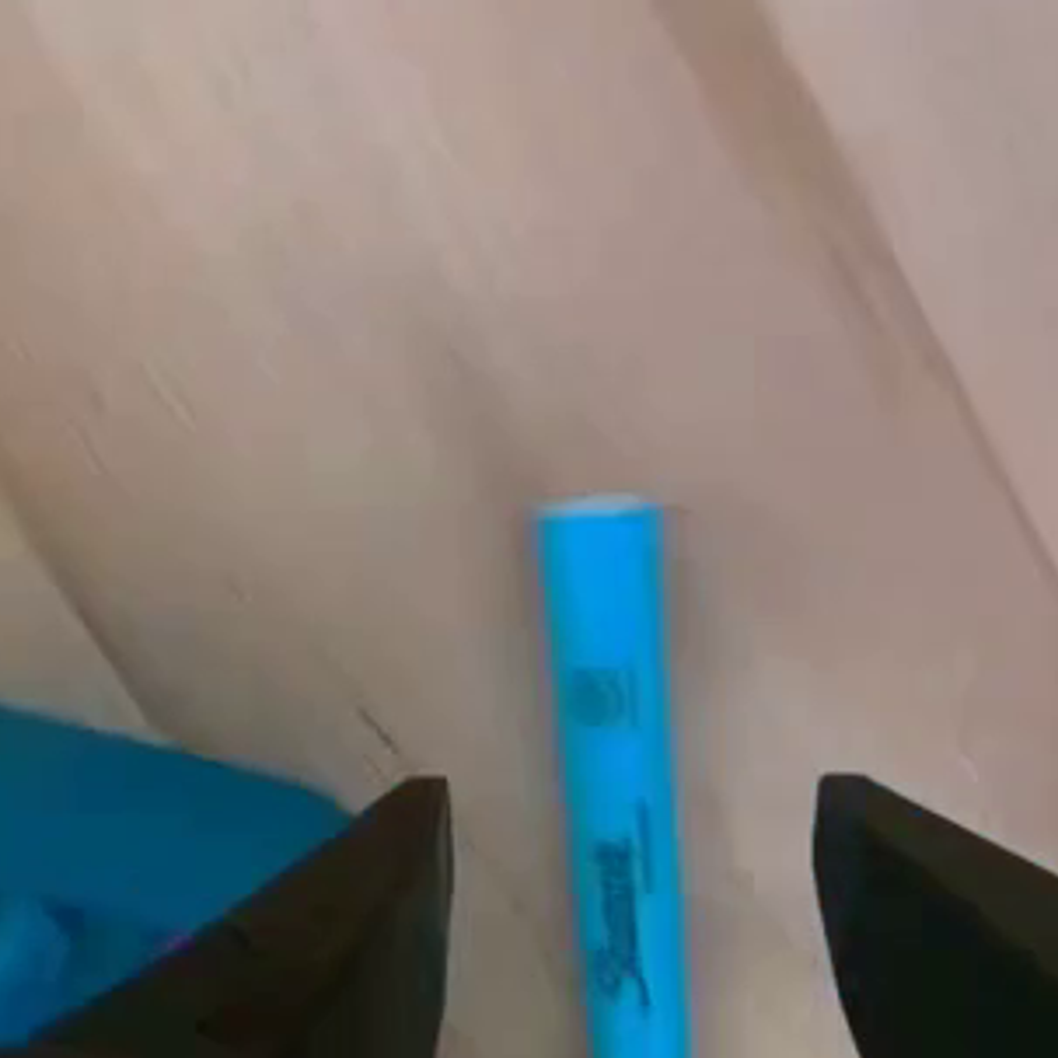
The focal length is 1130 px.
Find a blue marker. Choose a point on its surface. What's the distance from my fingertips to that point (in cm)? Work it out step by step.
Where the fingertips would meet: at (644, 837), depth: about 11.0 cm
Blue marker: at (595, 529), depth: about 16.4 cm
Ahead = object depth - fingertip depth = 16.4 - 11.0 = 5.4 cm
Right of the fingertips: about -0.2 cm
Down from the fingertips: about -3.5 cm
Straight-line distance = sqrt(ahead^2 + right^2 + down^2) = sqrt(5.4^2 + (-0.2)^2 + (-3.5)^2) = 6.4 cm
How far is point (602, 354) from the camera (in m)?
0.18
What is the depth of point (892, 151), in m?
0.17
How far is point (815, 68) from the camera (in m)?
0.17
